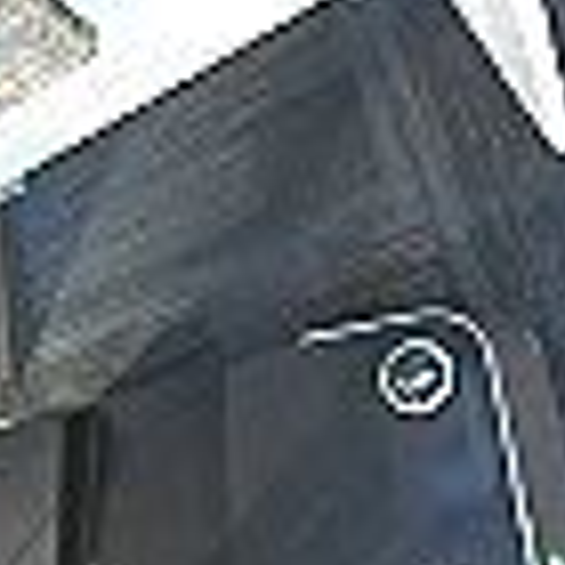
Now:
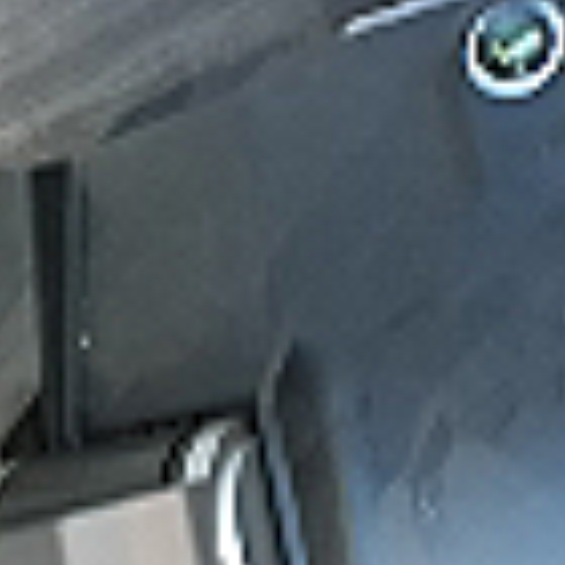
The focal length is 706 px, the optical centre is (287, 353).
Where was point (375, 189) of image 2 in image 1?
[312, 477]
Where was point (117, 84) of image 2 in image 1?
[151, 314]
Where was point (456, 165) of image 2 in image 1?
[372, 466]
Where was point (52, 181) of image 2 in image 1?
[81, 424]
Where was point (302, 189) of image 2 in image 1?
[260, 469]
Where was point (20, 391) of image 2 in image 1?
out of view
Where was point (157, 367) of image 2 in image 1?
out of view
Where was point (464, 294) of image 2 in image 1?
out of view
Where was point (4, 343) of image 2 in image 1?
out of view
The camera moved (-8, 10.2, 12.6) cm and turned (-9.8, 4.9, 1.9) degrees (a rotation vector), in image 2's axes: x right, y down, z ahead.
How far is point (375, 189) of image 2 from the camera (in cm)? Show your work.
Match in image 1: (312, 477)
Lens distortion: small
With the camera's turn undone = (312, 477) rotated by (9.8, -4.9, -1.9) degrees = (254, 355)
Shift in y = 355 - 189 = 166 px
Pixels from centre = 355 - 353 = 2 px
Depth = (focal length * move down - pixels from centre * move ahead) / shift = (706 * 10.2 - 2 * 12.6) / 166 = (7201.2 - 25.2) / 166 = 7176 / 166 = 43.2 cm
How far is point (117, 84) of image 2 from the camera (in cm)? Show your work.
Match in image 1: (151, 314)
Lens distortion: small
With the camera's turn undone = (151, 314) rotated by (9.8, -4.9, -1.9) degrees = (80, 194)
Shift in y = 194 - 84 = 110 px
Pixels from centre = 194 - 353 = -159 px
Depth = (focal length * move down - pixels from centre * move ahead) / shift = (706 * 10.2 - (-159) * 12.6) / 110 = (7201.2 - (-2003.4)) / 110 = 9204.6 / 110 = 83.7 cm
